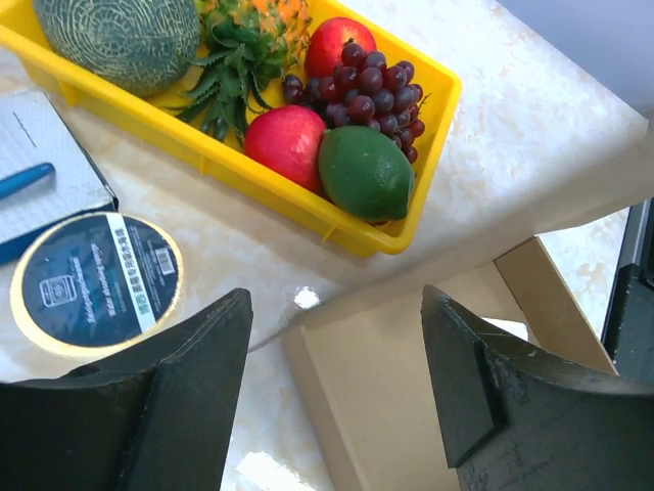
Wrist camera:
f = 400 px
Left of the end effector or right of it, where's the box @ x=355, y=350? right
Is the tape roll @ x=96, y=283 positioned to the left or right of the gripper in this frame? left
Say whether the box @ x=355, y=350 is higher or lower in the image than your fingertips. lower
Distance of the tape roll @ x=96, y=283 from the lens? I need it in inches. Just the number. 10.6
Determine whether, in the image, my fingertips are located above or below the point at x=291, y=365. above
